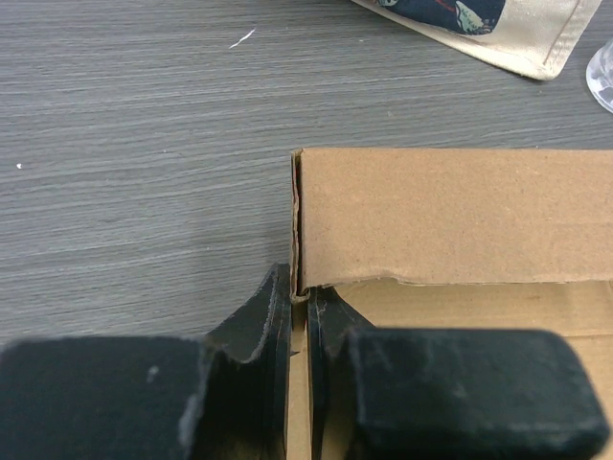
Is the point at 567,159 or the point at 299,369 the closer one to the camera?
the point at 567,159

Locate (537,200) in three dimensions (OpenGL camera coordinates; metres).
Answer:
(0.071, 0.010, -0.115)

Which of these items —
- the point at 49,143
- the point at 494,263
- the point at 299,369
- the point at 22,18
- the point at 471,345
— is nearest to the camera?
the point at 471,345

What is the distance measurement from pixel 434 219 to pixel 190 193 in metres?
0.147

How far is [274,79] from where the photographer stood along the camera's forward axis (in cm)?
24.7

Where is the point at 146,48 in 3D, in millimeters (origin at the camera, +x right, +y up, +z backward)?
(-106, 120, -244)

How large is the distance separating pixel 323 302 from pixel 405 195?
4.1cm

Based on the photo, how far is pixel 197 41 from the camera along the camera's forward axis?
25.0 cm

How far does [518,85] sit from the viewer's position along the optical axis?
0.269m

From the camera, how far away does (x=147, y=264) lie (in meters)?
0.196

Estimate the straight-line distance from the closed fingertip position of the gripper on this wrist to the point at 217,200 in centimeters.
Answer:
8.7

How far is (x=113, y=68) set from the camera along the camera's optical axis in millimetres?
236

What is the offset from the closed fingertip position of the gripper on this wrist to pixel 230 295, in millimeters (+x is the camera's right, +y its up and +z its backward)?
(-37, -15, -46)

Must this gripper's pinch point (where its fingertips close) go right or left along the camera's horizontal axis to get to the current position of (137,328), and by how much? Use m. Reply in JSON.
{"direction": "left", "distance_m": 0.081}

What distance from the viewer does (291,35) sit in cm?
26.1

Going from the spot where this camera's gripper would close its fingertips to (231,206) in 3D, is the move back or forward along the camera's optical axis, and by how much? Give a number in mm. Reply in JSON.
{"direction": "forward", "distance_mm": 63}

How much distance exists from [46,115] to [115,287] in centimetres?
11.6

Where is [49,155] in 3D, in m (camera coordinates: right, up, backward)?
(-0.146, 0.043, -0.211)

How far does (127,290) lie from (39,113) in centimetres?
12.3

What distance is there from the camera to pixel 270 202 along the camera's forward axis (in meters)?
0.216

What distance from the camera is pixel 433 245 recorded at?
10.7 cm

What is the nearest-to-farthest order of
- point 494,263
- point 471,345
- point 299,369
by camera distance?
1. point 471,345
2. point 494,263
3. point 299,369

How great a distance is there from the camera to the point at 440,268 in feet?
0.345

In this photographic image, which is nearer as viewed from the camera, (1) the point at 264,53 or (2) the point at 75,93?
(2) the point at 75,93

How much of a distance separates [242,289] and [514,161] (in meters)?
0.137

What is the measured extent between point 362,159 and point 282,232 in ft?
0.323
